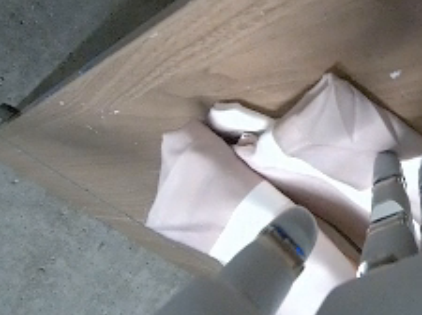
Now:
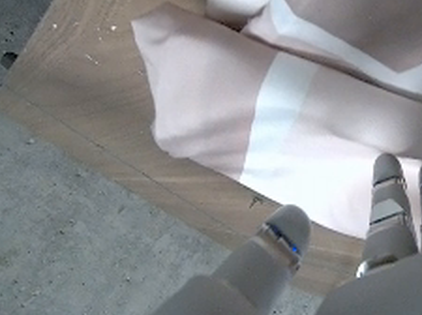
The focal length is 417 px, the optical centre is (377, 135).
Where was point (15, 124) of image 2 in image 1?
[2, 165]
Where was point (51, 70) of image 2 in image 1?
[50, 131]
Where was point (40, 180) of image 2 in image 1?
[23, 219]
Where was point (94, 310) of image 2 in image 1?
out of view
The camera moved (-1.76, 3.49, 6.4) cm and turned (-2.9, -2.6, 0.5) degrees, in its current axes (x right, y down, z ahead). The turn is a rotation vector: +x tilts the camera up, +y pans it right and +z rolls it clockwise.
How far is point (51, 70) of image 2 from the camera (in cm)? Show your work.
Match in image 1: (50, 131)
Lens distortion: small, but non-square pixels can throw off triangulation
Estimated depth ≈ 42.4 cm
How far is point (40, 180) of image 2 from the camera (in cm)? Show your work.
Match in image 1: (23, 219)
Lens distortion: small, but non-square pixels can throw off triangulation
Estimated depth ≈ 76.2 cm
